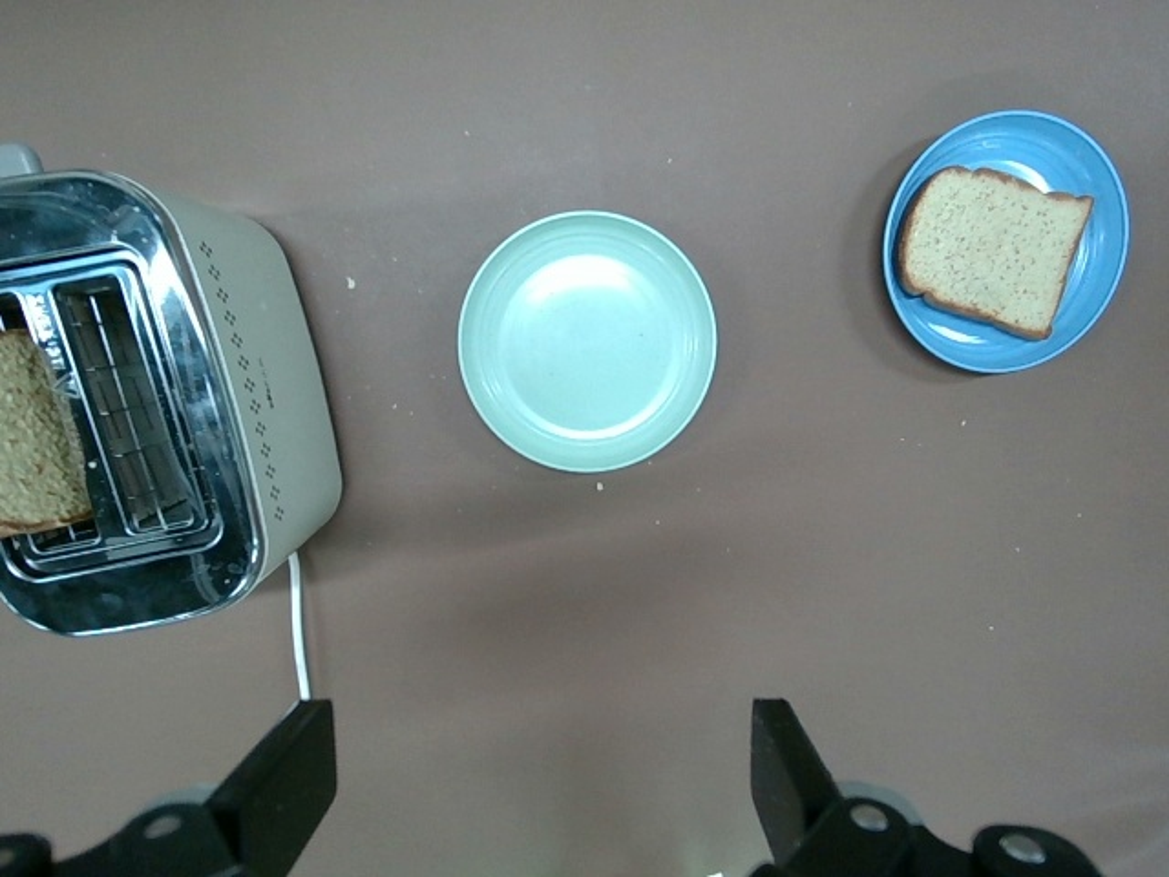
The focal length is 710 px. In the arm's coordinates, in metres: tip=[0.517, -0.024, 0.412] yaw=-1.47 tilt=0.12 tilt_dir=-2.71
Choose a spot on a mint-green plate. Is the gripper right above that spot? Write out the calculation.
Mint-green plate: pixel (585, 340)
Spot straight below the gripper: (556, 419)
Error right in the image: about 0.024 m
Error up in the image: about 0.062 m
Image right, in the arm's axes = (cos(yaw), sin(yaw)) = (cos(-1.47), sin(-1.47)) = (0.101, -0.995)
Image up, in the arm's axes = (-sin(yaw), cos(yaw)) = (0.995, 0.101)
Move = error right * image right + error up * image up = 0.024 * (0.101, -0.995) + 0.062 * (0.995, 0.101) = (0.064, -0.018) m
Goal = tip + move = (0.517, -0.024) + (0.064, -0.018) = (0.581, -0.042) m
Distance to move = sqrt(0.064^2 + (-0.018)^2) = 0.066 m
Lined up (within 0.02 m)? 0.066 >= 0.02, so no
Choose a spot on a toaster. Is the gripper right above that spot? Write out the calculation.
Toaster: pixel (265, 421)
Spot straight below the gripper: (556, 419)
Error right in the image: about -0.175 m
Error up in the image: about 0.027 m
Image right, in the arm's axes = (cos(yaw), sin(yaw)) = (cos(-1.47), sin(-1.47)) = (0.101, -0.995)
Image up, in the arm's axes = (-sin(yaw), cos(yaw)) = (0.995, 0.101)
Move = error right * image right + error up * image up = -0.175 * (0.101, -0.995) + 0.027 * (0.995, 0.101) = (0.009, 0.177) m
Goal = tip + move = (0.517, -0.024) + (0.009, 0.177) = (0.526, 0.153) m
Distance to move = sqrt(0.009^2 + 0.177^2) = 0.177 m
Lined up (within 0.02 m)? 0.177 >= 0.02, so no
